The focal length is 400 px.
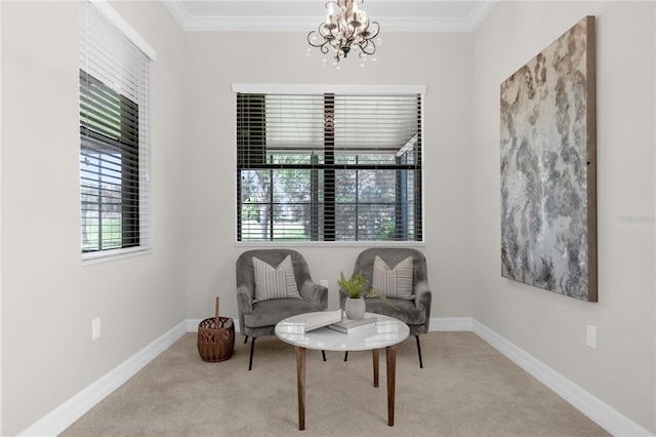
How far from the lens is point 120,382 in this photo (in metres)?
2.72

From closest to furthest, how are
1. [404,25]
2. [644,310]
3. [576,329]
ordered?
[644,310] → [576,329] → [404,25]

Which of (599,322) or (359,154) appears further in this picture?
(359,154)

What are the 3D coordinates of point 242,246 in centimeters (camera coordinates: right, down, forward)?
(-86, 28, 402)

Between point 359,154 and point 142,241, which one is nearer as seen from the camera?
point 142,241

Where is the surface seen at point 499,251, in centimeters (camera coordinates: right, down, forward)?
(148, 29, 345)

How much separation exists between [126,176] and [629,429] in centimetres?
348

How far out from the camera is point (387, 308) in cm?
315

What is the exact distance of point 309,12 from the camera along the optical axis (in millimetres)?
3824

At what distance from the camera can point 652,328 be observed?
190 centimetres

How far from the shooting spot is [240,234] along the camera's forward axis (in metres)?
4.09

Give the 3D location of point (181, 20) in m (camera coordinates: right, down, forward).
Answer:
(-1.40, -1.90, 3.85)

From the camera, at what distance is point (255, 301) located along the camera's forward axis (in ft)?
11.3

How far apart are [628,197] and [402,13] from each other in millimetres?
2725

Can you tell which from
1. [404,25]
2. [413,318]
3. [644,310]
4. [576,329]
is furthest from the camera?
[404,25]

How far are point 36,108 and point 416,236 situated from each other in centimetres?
327

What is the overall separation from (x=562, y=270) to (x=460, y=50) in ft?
8.36

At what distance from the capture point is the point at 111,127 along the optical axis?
2771 mm

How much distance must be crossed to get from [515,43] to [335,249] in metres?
2.37

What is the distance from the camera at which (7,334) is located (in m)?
1.80

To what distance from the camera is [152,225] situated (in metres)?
3.29

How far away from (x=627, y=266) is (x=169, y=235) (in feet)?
11.0

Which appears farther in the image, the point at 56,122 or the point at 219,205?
the point at 219,205
